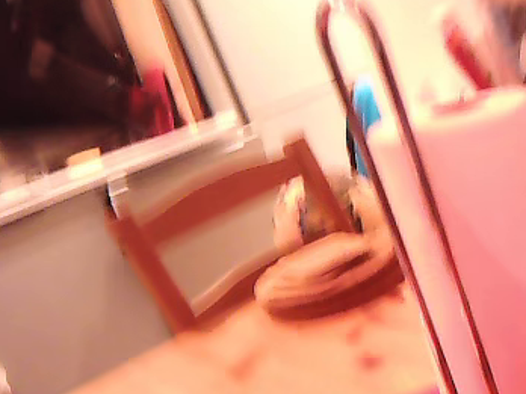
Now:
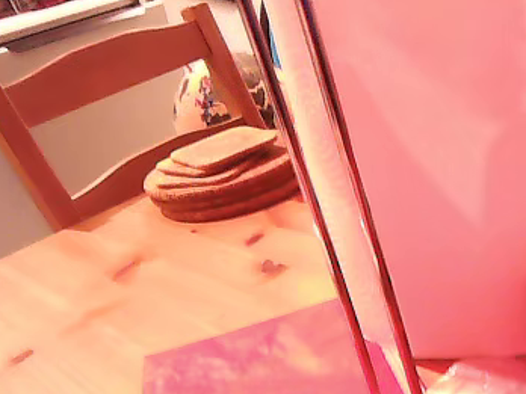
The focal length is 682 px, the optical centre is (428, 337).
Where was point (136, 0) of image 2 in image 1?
[236, 133]
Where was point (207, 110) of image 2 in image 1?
[302, 219]
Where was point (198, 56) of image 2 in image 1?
[294, 175]
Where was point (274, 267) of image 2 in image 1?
[373, 361]
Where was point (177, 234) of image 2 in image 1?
[285, 334]
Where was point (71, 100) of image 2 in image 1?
[191, 222]
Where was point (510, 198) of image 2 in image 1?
out of view
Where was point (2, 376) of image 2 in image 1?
out of view
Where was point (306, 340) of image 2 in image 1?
out of view
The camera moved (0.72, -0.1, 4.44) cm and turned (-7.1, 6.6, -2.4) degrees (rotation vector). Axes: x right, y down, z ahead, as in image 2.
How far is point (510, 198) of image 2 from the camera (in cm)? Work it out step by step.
In image 1: out of view, so can't triangulate
Depth by eye ≈ 35.1 cm
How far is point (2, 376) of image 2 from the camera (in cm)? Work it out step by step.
In image 1: out of view, so can't triangulate
Depth by eye ≈ 52.5 cm
